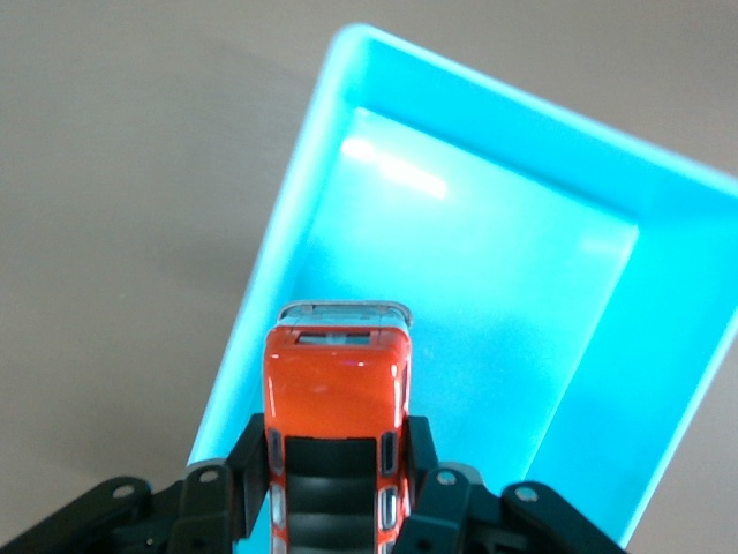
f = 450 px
Along the optical axis, point column 30, row 429 lies beyond point column 213, row 493 by 21.7 cm.
The bus at pixel column 339, row 382 is at a depth of 12.6 cm.
The scene depth at point column 285, row 326 is 13.9 cm.
Relative to the camera, point column 250, row 529 sits at a depth of 12.7 cm.
Comparing how far point column 329, row 100 and point column 558, row 431 are from the camera, the farther is point column 558, row 431.
Point column 479, row 69 sits 30.1 cm from the camera.
Going straight from point column 250, row 529 to the bus at pixel column 339, row 382 covers 4.9 cm.
